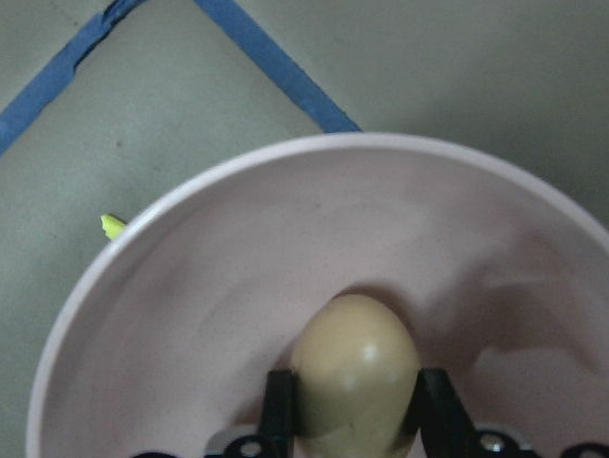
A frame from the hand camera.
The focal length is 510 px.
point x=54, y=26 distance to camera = 17 centimetres
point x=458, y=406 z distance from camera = 13 centimetres
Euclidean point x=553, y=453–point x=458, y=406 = 5 centimetres
